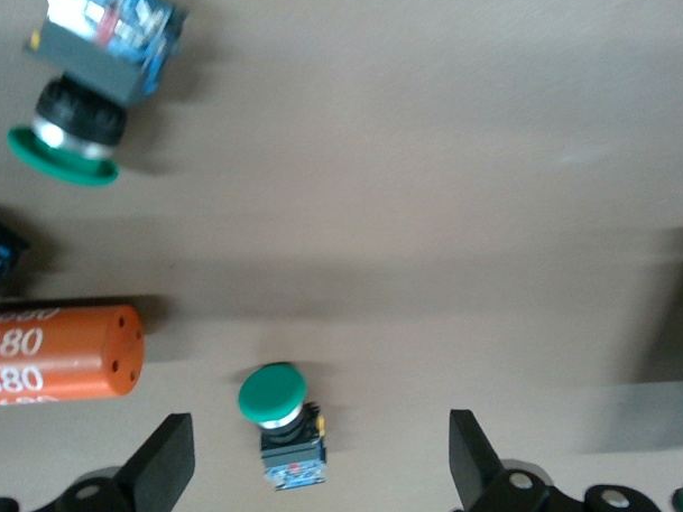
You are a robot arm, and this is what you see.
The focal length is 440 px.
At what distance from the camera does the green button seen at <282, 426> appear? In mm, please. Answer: About 241mm from the camera.
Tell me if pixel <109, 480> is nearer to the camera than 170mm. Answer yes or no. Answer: Yes.
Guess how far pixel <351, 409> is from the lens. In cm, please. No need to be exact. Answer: Somewhere near 28cm.
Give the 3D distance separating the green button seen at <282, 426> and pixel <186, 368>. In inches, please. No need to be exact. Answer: Somewhere around 3in.
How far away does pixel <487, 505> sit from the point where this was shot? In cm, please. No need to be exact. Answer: 9cm.
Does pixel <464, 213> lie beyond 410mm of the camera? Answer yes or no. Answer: No.
